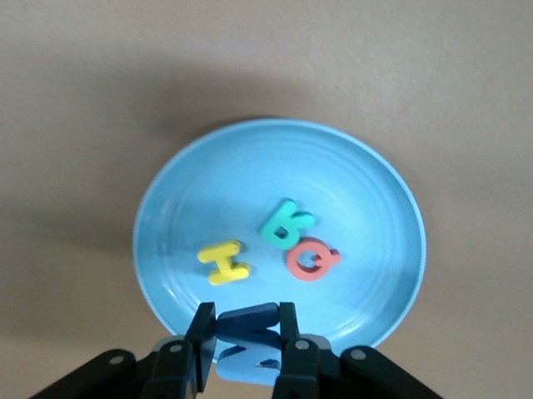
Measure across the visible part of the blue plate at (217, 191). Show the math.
Physical size: about 18.8 cm
Edge pixels: (137, 214), (425, 250)
Apparent size = sqrt((425 - 137)^2 + (250 - 214)^2) = 290 px
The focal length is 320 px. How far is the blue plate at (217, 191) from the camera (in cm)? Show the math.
Distance from the camera = focal length * physical size / apparent size = 320 * 18.8 / 290 = 20.7 cm
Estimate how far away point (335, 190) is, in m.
0.22
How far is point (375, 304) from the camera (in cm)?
24.0
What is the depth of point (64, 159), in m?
0.23
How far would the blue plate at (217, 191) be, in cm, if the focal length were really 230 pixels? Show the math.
Distance from the camera = focal length * physical size / apparent size = 230 * 18.8 / 290 = 14.9 cm
